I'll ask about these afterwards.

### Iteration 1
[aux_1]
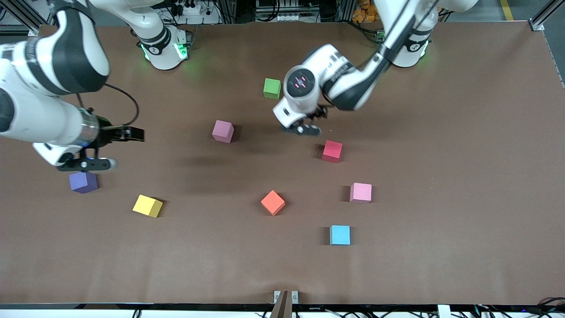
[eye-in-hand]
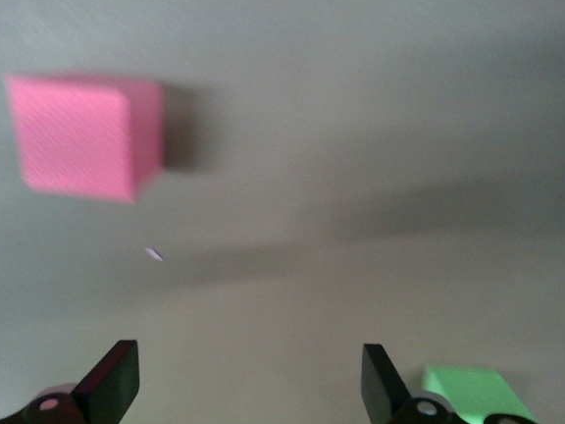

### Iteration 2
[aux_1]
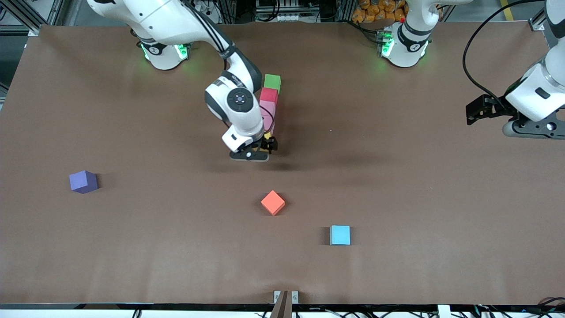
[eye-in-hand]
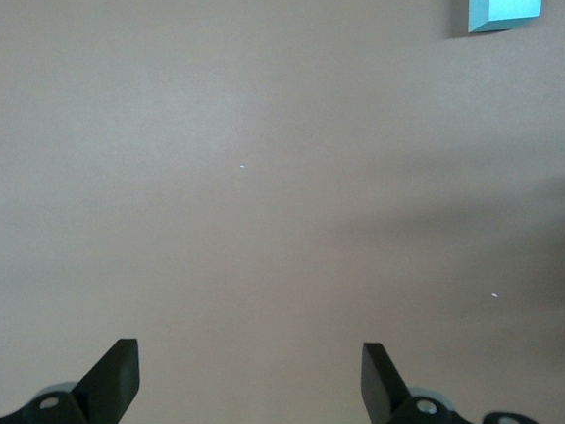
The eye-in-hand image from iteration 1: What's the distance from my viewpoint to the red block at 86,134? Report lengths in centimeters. 19.7 cm
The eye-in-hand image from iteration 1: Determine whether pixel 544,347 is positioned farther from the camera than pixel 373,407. yes
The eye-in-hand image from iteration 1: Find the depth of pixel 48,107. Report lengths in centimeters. 19.1 cm
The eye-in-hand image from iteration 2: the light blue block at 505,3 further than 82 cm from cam no
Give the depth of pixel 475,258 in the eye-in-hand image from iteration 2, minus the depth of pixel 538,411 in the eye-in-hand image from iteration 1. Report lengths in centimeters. 23.2 cm
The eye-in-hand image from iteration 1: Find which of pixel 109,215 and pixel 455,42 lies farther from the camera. pixel 109,215
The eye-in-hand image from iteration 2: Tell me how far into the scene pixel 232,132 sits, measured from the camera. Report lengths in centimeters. 56.0 cm
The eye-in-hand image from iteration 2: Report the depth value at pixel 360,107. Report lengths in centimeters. 54.6 cm
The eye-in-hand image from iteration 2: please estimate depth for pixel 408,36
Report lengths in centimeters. 52.4 cm
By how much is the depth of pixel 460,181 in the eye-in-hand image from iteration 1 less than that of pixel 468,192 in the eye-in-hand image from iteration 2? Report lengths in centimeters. 30.0 cm
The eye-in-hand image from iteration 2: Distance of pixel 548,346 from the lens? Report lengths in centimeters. 60.3 cm
